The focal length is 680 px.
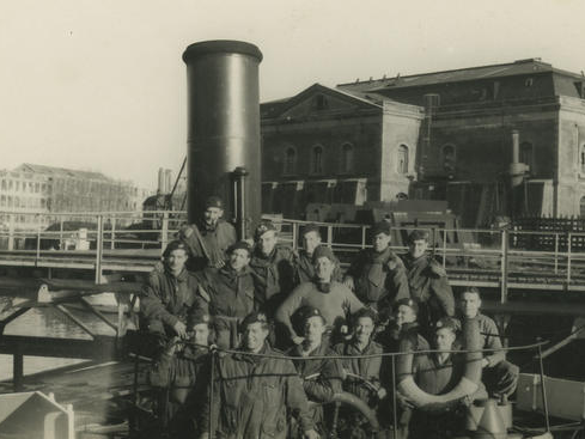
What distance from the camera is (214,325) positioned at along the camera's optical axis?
560cm

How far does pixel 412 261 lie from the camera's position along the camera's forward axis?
21.3ft

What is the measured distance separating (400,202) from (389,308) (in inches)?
536

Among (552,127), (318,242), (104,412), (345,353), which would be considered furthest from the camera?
(552,127)

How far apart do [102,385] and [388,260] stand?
10522 millimetres

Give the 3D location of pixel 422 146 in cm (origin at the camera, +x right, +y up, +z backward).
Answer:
(714, 399, -3730)

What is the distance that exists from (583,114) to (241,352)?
3373cm

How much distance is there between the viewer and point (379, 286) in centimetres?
626

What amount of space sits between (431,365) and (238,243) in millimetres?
1831

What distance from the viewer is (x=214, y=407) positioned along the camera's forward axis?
4.42 metres

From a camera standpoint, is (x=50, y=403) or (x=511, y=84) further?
(x=511, y=84)

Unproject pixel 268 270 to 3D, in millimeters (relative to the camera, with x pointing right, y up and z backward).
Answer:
(-210, -452, -6016)

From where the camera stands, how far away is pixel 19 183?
71.2 meters

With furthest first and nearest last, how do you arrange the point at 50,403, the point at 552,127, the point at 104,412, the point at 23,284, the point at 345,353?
the point at 552,127 > the point at 23,284 > the point at 104,412 > the point at 345,353 > the point at 50,403

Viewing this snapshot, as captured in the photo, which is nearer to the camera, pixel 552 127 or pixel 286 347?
pixel 286 347

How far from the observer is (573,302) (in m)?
11.2

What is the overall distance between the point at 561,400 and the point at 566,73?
3358 cm

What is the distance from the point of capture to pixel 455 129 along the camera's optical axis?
36.7 meters

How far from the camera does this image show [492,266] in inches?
668

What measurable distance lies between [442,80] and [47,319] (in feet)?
80.9

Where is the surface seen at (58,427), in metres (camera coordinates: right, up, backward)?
(-1.44, -1.28, -4.23)

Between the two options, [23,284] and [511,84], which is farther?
[511,84]

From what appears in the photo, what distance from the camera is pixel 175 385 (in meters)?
4.90
